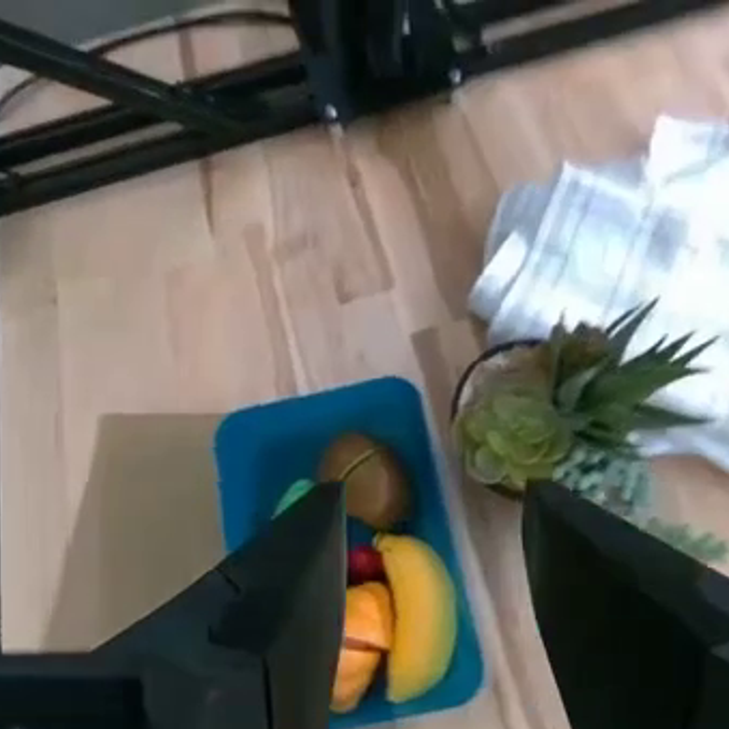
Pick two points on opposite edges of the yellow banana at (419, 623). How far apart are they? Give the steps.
Physical size ≈ 8.4 cm
Edge pixels: (412, 538), (425, 690)
Size in the image = √((425 - 412)² + (690 - 538)²) = 153 px
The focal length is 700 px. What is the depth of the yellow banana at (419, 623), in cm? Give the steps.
Distance from the camera = focal length · physical size / size in the image = 700 · 8.4 / 153 = 38.4 cm
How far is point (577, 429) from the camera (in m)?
0.383
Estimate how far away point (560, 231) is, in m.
0.500
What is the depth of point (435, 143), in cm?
58.2
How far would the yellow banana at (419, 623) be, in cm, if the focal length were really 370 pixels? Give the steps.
Distance from the camera = focal length · physical size / size in the image = 370 · 8.4 / 153 = 20.3 cm
